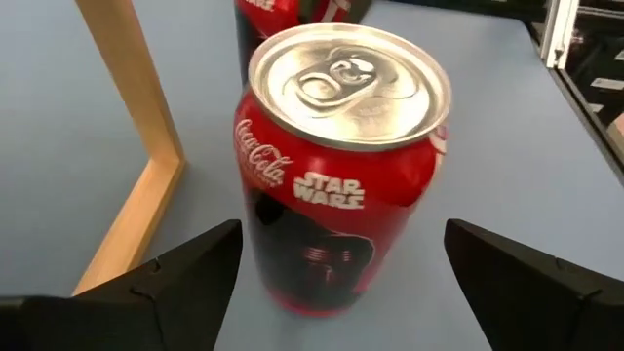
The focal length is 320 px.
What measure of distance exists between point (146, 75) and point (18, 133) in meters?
0.150

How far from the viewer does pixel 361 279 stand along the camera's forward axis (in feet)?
0.412

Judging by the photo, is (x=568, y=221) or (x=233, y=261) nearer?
(x=233, y=261)

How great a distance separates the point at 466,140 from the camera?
25.7 centimetres

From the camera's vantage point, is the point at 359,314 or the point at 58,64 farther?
the point at 58,64

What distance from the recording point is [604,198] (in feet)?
0.743

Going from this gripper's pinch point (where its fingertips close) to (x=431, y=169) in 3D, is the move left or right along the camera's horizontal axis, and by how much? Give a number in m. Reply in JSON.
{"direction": "right", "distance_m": 0.024}

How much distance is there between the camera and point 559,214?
214mm

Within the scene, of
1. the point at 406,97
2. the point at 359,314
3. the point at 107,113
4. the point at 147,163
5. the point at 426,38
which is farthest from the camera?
the point at 426,38

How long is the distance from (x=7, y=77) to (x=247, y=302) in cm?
28.2

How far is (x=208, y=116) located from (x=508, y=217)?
23.3 centimetres

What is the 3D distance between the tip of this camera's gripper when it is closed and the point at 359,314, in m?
0.076

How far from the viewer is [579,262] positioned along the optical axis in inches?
7.53

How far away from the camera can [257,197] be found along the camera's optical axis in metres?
0.098

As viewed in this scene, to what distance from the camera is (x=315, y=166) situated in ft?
0.271

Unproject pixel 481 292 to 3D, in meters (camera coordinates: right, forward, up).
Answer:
(0.046, 0.087, -0.032)

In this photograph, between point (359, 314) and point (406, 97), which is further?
point (359, 314)

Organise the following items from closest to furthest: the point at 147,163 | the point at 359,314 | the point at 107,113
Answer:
the point at 359,314, the point at 147,163, the point at 107,113

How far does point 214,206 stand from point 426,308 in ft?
0.453

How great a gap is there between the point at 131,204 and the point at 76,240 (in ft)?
0.114

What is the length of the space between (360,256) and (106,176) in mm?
186

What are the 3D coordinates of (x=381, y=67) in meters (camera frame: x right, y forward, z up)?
(0.021, 0.099, 0.035)

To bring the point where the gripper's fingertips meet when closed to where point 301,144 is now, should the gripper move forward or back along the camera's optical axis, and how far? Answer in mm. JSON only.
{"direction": "back", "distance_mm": 27}

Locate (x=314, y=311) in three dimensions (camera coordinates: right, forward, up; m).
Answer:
(0.000, 0.149, -0.063)

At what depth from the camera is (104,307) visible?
0.047m

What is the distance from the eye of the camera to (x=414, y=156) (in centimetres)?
8.7

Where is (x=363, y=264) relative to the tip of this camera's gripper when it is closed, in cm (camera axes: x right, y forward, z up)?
(0.7, 0.4, -1.2)
